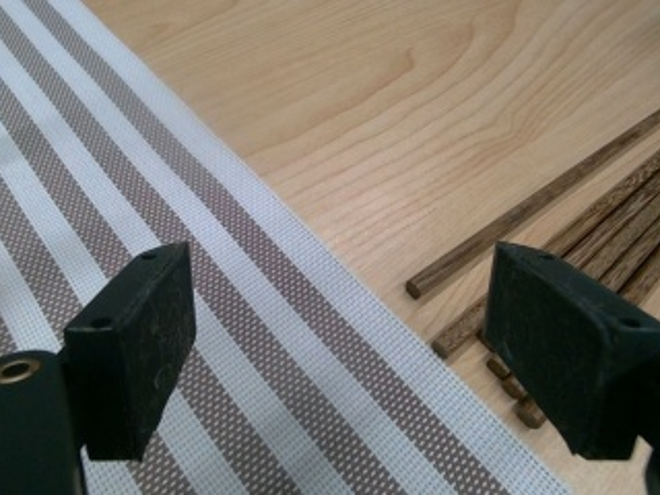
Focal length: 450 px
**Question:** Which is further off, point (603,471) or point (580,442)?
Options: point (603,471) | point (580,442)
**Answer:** point (603,471)

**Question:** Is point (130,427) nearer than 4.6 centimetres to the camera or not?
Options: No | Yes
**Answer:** No

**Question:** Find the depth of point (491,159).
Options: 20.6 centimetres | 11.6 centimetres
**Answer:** 20.6 centimetres

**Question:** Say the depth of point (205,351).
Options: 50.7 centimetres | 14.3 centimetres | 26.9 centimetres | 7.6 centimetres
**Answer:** 14.3 centimetres

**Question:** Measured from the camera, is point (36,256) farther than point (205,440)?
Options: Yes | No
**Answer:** Yes

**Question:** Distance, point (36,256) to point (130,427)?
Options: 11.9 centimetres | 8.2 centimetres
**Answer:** 11.9 centimetres

